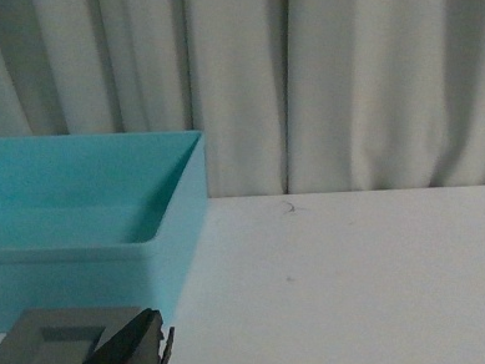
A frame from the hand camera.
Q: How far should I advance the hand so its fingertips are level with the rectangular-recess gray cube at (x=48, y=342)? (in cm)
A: 18.6
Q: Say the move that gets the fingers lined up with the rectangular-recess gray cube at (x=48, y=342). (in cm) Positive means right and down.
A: [-19.6, 20.2]
